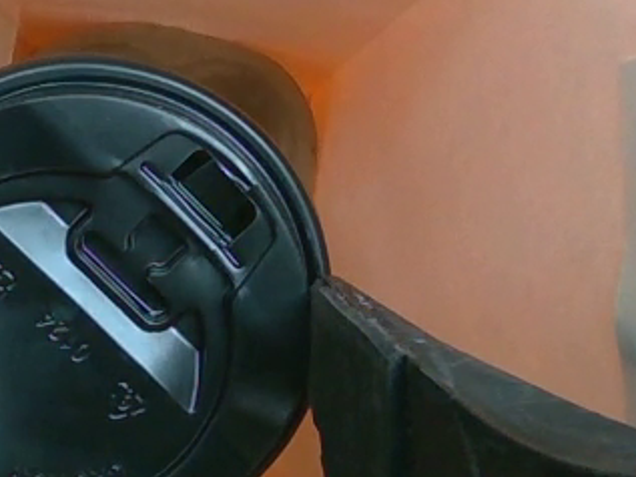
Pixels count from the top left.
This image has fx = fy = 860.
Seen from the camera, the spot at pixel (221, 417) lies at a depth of 14 cm.
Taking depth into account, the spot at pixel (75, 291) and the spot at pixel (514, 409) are 7 cm apart.
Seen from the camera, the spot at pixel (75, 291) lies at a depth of 14 cm.
